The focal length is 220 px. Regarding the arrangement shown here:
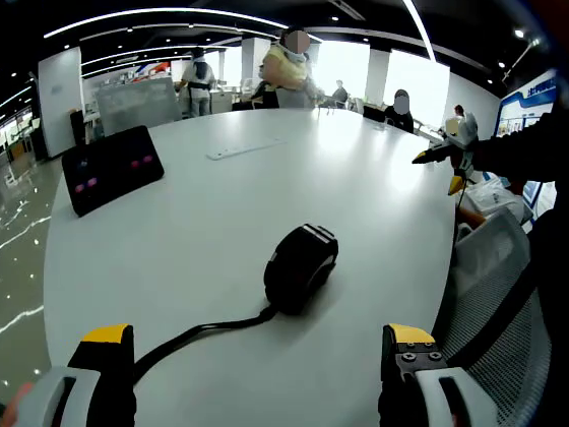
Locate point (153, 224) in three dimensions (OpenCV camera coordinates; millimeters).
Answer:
(-221, 15, 318)

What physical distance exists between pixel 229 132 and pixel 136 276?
69.9 centimetres

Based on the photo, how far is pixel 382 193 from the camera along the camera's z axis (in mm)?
513

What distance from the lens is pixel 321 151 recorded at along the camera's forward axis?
0.705m

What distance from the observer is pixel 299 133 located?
34.33 inches

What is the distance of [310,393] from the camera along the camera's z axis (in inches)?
6.09

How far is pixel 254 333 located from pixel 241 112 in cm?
129.2

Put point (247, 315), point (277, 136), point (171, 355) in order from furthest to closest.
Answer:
point (277, 136) > point (247, 315) > point (171, 355)

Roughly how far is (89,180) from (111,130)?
72.9 centimetres

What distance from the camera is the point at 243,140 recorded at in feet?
2.347

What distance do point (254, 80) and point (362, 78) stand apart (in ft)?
9.416

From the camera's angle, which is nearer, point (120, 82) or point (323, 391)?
point (323, 391)

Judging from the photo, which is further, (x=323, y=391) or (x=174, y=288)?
(x=174, y=288)

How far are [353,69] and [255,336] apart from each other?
6155mm

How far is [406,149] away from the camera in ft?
3.376

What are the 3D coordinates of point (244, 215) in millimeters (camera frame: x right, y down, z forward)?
(-69, 2, 368)

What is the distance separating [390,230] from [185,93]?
302.1 cm

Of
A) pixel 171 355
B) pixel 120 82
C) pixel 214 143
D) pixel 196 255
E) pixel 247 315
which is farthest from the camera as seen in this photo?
pixel 120 82

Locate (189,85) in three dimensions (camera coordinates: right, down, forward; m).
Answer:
(-1.203, -1.727, 2.291)

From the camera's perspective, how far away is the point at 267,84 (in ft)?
4.913

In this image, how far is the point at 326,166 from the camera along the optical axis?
599 millimetres

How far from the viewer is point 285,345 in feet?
0.636

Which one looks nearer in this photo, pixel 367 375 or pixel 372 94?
pixel 367 375
